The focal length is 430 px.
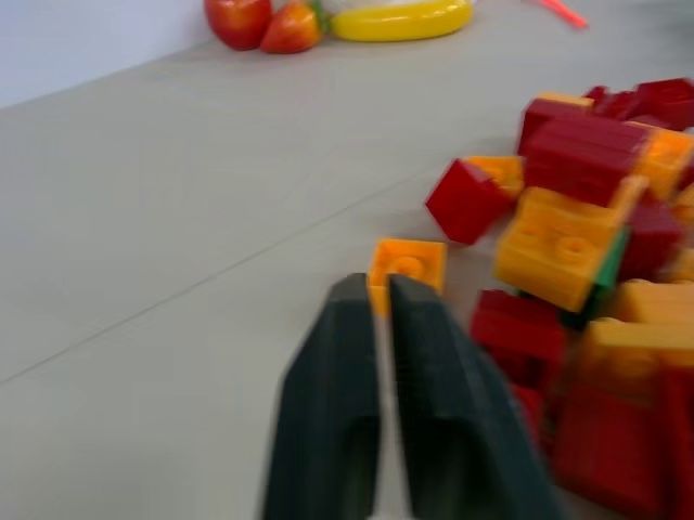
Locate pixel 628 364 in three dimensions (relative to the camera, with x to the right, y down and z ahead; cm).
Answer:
(8.9, 3.3, 13.3)

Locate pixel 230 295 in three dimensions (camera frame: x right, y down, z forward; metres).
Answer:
(-0.058, 0.017, 0.213)

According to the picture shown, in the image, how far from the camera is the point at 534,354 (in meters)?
0.139

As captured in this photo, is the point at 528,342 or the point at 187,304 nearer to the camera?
the point at 528,342

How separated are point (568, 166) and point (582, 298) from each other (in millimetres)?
46

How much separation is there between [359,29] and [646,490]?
0.453 metres

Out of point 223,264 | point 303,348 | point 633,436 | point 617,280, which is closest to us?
point 303,348

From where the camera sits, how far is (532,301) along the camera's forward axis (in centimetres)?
15.7

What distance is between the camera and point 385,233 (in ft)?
0.758

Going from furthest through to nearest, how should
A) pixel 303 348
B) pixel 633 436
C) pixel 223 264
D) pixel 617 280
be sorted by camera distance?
1. pixel 223 264
2. pixel 617 280
3. pixel 633 436
4. pixel 303 348

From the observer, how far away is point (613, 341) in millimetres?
132

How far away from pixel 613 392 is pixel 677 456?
0.030 meters

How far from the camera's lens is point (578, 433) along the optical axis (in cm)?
12.6

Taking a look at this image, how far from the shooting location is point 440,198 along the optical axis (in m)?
0.210

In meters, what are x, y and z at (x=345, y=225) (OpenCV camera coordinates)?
(-0.001, -0.020, 0.242)

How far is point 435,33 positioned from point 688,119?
29.1cm

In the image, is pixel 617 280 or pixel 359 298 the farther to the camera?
pixel 617 280

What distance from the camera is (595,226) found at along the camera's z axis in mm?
143

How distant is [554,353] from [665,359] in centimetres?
3.1

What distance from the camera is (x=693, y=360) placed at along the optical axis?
0.127 metres

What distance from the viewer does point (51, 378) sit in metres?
0.189

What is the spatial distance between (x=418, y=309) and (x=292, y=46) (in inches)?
18.02

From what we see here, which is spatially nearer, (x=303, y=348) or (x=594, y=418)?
(x=303, y=348)
